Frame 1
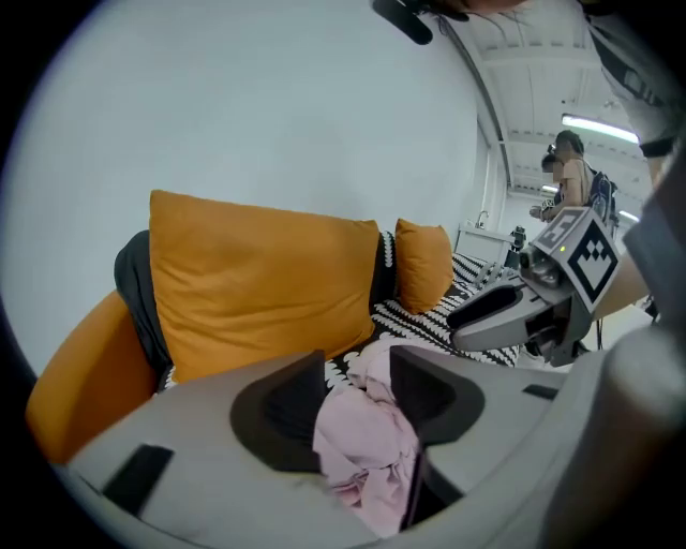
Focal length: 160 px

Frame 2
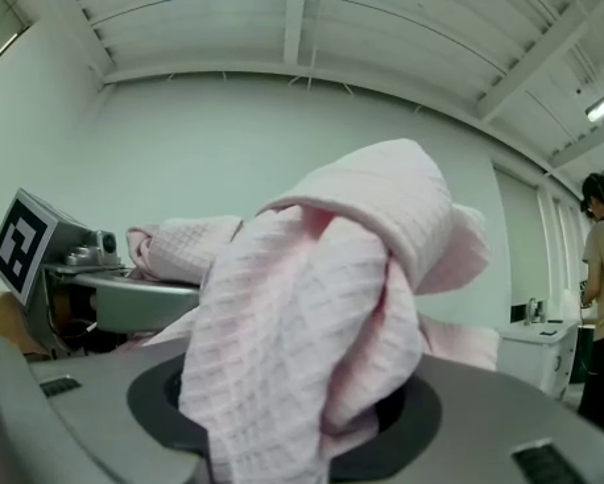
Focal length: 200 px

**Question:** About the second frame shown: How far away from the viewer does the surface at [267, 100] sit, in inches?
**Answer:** Around 49.9 inches.

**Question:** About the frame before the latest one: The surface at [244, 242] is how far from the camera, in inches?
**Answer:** It's roughly 9.4 inches from the lens.

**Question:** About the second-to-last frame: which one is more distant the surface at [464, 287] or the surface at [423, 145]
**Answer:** The farther one is the surface at [464, 287].

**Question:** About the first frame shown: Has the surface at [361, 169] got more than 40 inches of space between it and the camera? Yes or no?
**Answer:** no

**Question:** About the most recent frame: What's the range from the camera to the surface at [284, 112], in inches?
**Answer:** Around 50.0 inches.

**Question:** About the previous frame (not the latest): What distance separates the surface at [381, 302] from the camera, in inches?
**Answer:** It's 24.0 inches away.

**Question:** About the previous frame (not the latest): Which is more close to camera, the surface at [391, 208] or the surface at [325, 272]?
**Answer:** The surface at [325, 272], I think.

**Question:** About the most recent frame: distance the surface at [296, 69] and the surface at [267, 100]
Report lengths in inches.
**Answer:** Close to 12.8 inches.

